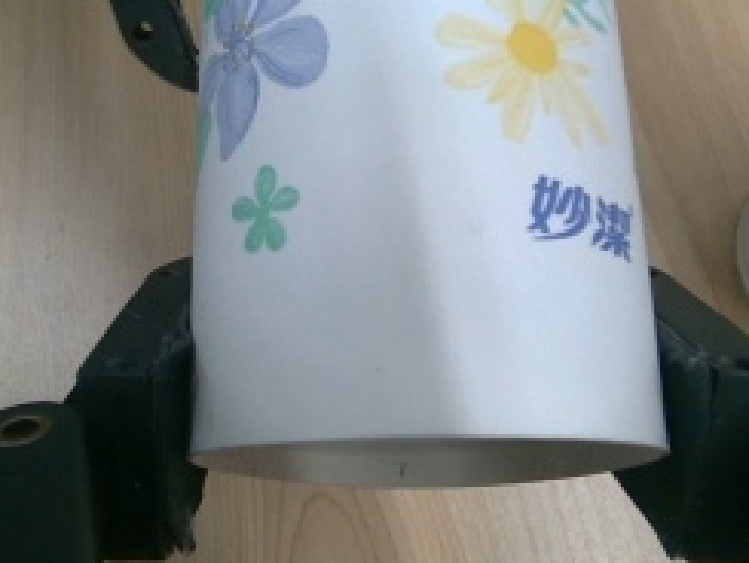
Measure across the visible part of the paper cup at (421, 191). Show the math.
Physical size: about 4.8 cm
Edges: (200, 191), (637, 191)
Size in pixels = 637 - 200 = 437 px
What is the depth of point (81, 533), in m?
0.051
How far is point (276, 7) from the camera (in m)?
0.068
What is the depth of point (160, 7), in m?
0.105
